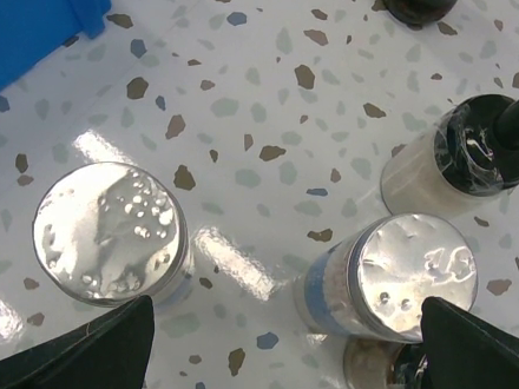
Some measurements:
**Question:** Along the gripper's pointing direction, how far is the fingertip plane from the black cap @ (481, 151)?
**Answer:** 12.7 centimeters

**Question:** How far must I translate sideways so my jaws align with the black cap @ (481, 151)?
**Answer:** 10.8 centimeters to the right

